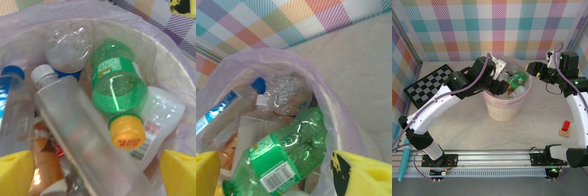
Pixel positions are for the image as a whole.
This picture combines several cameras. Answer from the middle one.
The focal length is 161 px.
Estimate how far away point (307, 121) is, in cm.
17.2
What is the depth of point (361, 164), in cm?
7.1
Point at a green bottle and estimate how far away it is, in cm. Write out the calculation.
Position in the image: (286, 159)
Opposite edges: (263, 138), (295, 184)
Size in the image = √((295 - 263)² + (184 - 138)²) = 56 px
Physical size ≈ 5.6 cm
Distance = focal length × physical size / size in the image = 161 × 5.6 / 56 = 16.1 cm
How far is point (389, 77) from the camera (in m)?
0.388
